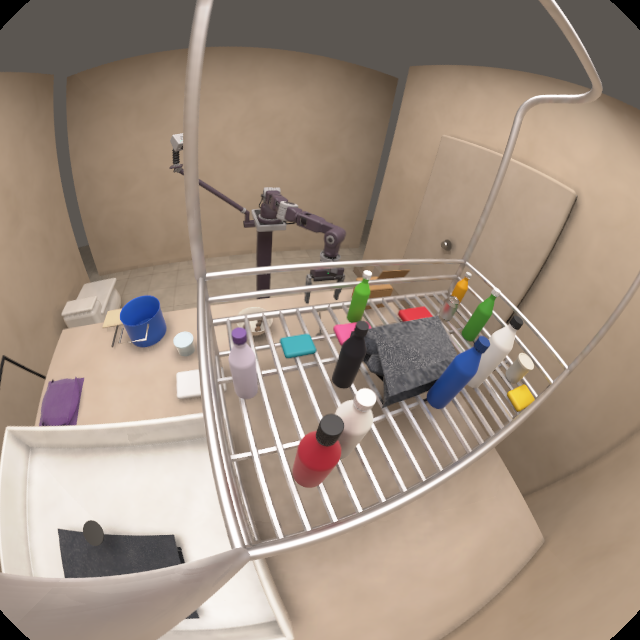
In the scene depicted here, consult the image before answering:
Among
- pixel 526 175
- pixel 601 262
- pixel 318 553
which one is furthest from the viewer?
pixel 526 175

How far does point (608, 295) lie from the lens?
25.77 inches

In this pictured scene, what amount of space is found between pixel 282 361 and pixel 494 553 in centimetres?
106.7

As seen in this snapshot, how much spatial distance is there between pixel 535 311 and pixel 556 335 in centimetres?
18.3

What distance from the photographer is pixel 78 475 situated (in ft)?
1.50

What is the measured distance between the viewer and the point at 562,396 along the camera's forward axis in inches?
36.23

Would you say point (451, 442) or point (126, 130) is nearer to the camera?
point (451, 442)

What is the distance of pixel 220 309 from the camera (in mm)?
1117

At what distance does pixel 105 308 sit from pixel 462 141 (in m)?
2.80

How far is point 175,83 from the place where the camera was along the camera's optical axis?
1320mm

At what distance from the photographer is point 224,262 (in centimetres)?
267.5

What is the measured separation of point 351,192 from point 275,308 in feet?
7.19

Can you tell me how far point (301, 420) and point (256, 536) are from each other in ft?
1.33

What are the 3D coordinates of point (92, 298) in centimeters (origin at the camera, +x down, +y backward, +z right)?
(-16.2, -142.7, -171.0)

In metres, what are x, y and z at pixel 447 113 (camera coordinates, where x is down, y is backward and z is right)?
(-1.452, -1.267, 0.896)

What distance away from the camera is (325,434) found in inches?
11.22

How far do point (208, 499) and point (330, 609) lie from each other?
45.8 cm

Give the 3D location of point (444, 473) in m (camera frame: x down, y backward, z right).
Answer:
(0.249, -0.337, 0.202)

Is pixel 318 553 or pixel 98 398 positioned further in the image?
pixel 98 398

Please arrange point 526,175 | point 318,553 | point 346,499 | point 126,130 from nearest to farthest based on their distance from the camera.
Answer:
point 318,553 < point 346,499 < point 526,175 < point 126,130

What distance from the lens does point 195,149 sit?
0.40m

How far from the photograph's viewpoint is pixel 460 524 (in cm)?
56.2

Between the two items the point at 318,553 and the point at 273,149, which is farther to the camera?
the point at 273,149
